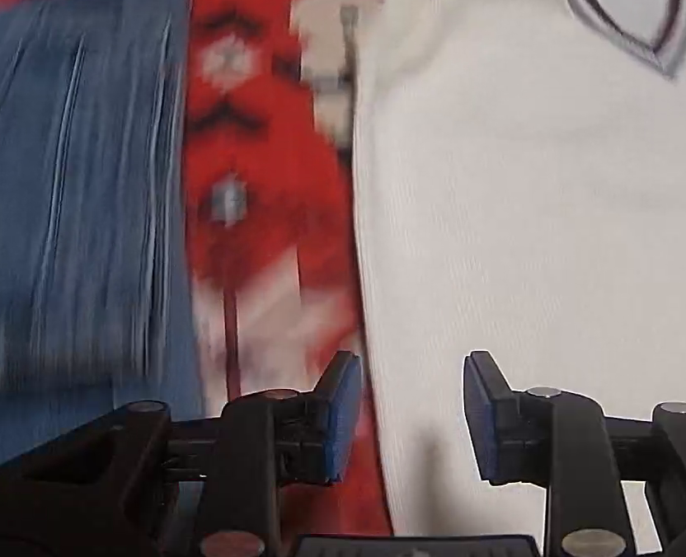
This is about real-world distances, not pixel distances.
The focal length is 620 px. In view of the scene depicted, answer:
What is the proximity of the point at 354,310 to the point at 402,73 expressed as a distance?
13.3cm

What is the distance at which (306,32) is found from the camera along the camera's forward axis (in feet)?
1.053

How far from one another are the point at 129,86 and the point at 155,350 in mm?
119

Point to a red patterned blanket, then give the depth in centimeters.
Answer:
(269, 161), 27.5 centimeters

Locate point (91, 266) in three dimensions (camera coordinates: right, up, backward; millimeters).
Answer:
(-88, 3, -203)

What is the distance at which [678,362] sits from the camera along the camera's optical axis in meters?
0.235

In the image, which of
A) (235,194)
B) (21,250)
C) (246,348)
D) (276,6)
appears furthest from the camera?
(276,6)

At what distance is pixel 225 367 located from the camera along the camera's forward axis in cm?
22.6

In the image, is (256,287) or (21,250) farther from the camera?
(256,287)

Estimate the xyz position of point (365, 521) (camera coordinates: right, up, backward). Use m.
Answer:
(0.006, -0.086, -0.204)

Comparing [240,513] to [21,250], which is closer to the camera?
[240,513]

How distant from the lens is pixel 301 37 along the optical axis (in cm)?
31.8

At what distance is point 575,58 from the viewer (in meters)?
0.327

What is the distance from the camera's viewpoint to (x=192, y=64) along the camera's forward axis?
29.9 centimetres

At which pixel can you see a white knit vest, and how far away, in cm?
[623, 178], 28.4 cm

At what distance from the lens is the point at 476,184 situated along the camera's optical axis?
10.54 inches

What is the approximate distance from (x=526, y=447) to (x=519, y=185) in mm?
192

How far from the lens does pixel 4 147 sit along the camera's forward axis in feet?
0.734

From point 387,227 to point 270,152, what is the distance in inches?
2.75
